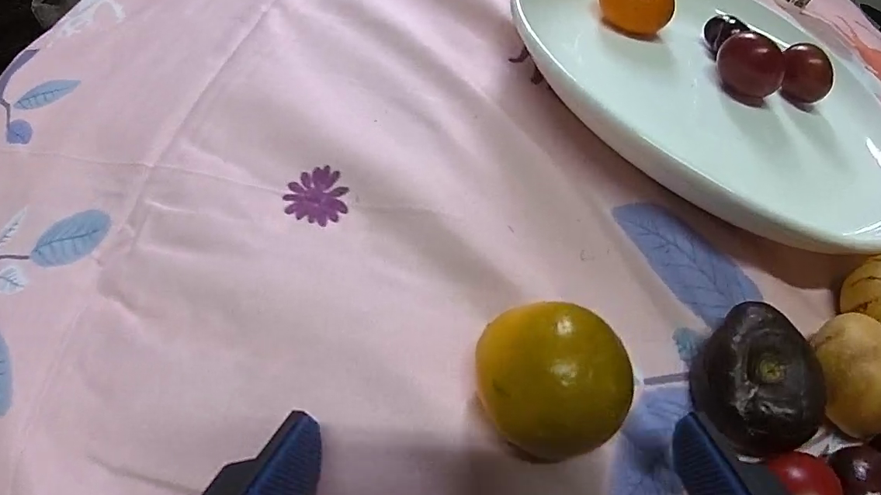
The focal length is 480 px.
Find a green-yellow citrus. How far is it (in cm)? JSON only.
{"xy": [554, 381], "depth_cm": 10.4}
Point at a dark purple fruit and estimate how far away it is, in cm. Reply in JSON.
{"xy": [760, 381], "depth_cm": 12.2}
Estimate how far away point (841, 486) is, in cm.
10.2
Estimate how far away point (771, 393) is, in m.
0.120
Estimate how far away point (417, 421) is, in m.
0.125
